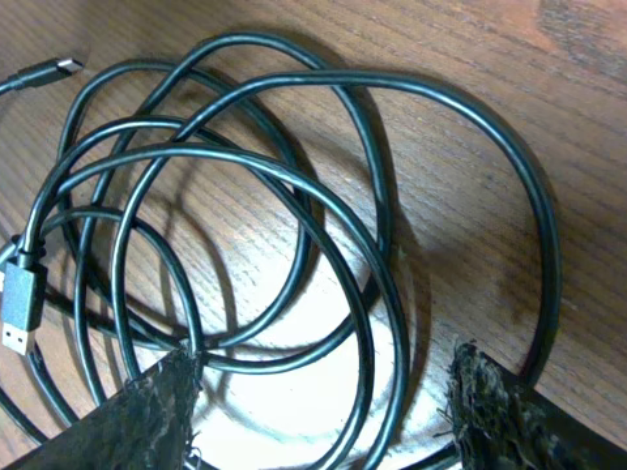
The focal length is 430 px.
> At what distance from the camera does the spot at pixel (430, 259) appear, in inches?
4.9 in.
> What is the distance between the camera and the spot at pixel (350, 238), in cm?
13.4 cm.
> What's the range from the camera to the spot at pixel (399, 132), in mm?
127 mm.
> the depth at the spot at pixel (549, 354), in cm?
11.1 cm.
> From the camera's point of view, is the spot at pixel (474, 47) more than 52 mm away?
Yes.
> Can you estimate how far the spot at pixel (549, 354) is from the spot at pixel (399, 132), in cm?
7.4 cm.
